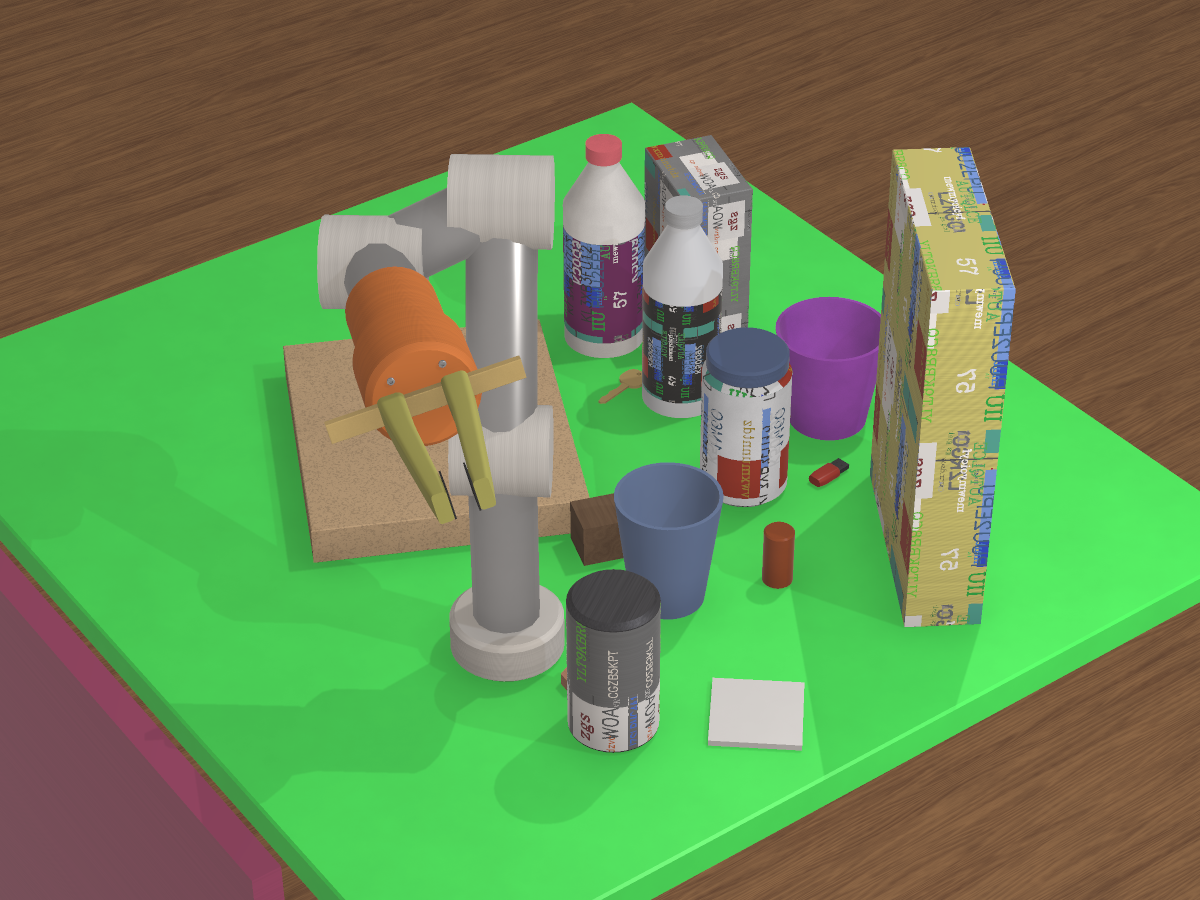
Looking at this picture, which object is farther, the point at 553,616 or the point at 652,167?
the point at 652,167

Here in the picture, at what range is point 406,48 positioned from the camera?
4.702m

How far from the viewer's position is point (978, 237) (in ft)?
6.479

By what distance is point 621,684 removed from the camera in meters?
1.954

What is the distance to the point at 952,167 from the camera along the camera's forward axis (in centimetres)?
205.0

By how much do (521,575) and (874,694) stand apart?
0.273 m

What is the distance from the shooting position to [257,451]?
228.3cm

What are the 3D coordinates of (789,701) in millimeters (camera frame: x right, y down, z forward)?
(138, 183, 2034)

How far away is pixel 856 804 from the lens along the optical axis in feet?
10.725

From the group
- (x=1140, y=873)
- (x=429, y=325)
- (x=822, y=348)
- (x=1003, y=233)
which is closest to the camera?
(x=429, y=325)

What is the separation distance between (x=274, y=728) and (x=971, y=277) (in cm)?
59.3

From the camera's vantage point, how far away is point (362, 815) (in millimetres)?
1949

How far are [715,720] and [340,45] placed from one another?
2.879 m

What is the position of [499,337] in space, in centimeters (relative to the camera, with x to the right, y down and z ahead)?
(-6.9, -7.8, 193.0)

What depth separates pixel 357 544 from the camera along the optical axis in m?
2.165

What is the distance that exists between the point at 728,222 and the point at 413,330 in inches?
24.16

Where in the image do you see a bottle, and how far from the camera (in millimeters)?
(679, 310), 2252 millimeters

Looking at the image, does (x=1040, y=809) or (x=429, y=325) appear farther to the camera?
(x=1040, y=809)

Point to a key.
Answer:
(626, 382)
